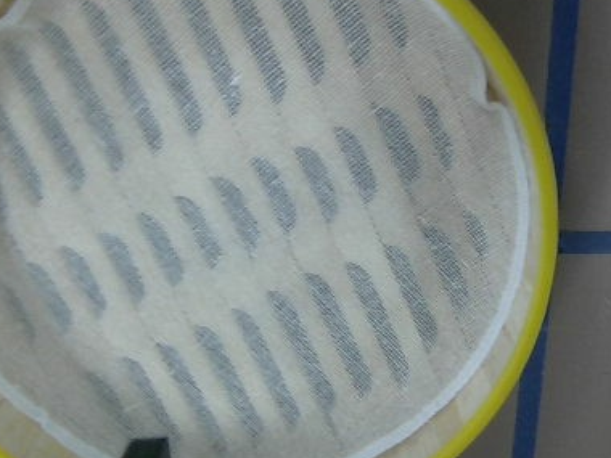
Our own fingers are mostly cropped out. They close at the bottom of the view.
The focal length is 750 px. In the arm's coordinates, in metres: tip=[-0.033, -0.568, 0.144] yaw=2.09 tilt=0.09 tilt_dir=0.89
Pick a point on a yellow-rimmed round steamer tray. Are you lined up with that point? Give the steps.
Yellow-rimmed round steamer tray: pixel (214, 229)
Where the gripper would land: (357, 266)
Error right in the image ~ -0.054 m
Error up in the image ~ 0.017 m
Image right, in the arm's axes = (cos(yaw), sin(yaw)) = (cos(2.09), sin(2.09)) = (-0.496, 0.868)
Image up, in the arm's axes = (-sin(yaw), cos(yaw)) = (-0.868, -0.496)
Move = error right * image right + error up * image up = -0.054 * (-0.496, 0.868) + 0.017 * (-0.868, -0.496) = (0.012, -0.055) m
Goal = tip + move = (-0.033, -0.568) + (0.012, -0.055) = (-0.021, -0.623) m
Distance to move = sqrt(0.012**2 + (-0.055)**2) = 0.056 m
Lined up (within 0.02 m)? 0.056 >= 0.02, so no
